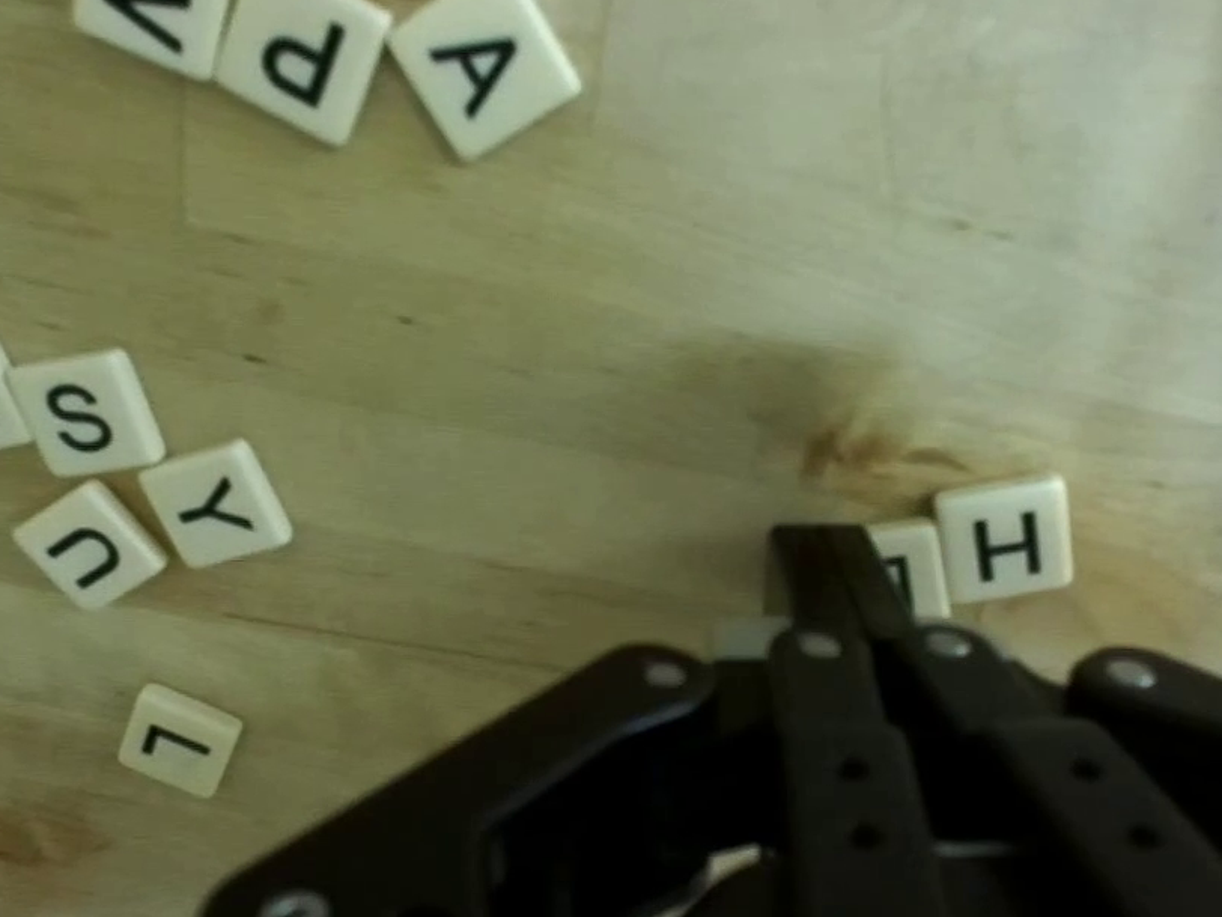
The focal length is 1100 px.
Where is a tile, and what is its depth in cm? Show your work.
Location: (474, 48)
Endpoints: (422, 98), (546, 21)
Size in pixels = √((546 - 422)² + (98 - 21)²) = 146 px
Actual size ≈ 1.9 cm
Depth = focal length × actual size / size in pixels = 1100 × 1.9 / 146 = 14.3 cm
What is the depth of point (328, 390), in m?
0.169
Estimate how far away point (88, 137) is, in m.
0.154
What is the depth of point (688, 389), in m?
0.164
